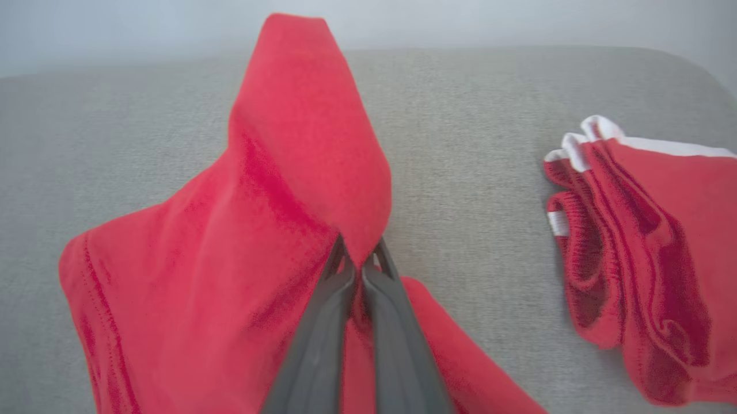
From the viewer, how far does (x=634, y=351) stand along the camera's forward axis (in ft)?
0.451

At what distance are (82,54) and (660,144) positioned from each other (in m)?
0.762

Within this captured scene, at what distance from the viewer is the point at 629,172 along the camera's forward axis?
0.502ft

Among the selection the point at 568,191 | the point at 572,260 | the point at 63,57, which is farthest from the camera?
the point at 63,57

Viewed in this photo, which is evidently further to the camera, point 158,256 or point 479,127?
point 479,127

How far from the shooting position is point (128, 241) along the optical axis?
185 millimetres

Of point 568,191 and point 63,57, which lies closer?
point 568,191

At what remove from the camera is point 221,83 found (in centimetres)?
27.7

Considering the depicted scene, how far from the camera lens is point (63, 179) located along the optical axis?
23.5cm

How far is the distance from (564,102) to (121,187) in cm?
38.0

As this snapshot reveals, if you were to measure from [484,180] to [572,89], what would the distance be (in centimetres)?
13.8

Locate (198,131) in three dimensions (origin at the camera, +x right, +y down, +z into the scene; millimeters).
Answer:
(-149, -85, 247)

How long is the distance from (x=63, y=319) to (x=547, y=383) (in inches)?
12.60

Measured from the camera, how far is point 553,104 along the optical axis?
0.780 ft

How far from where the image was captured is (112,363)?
170 mm

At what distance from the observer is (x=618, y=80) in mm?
253

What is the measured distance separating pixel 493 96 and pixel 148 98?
1.087 ft

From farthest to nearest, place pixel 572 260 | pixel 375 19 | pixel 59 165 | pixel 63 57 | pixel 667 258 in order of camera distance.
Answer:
pixel 63 57 → pixel 375 19 → pixel 59 165 → pixel 572 260 → pixel 667 258

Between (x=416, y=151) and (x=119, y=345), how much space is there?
24.2 centimetres

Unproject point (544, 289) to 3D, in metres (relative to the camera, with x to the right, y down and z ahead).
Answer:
(0.112, 0.039, 0.177)

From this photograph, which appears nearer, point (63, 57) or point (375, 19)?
point (375, 19)

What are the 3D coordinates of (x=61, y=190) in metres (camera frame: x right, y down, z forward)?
(-0.262, -0.032, 0.230)

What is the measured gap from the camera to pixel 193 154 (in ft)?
0.769
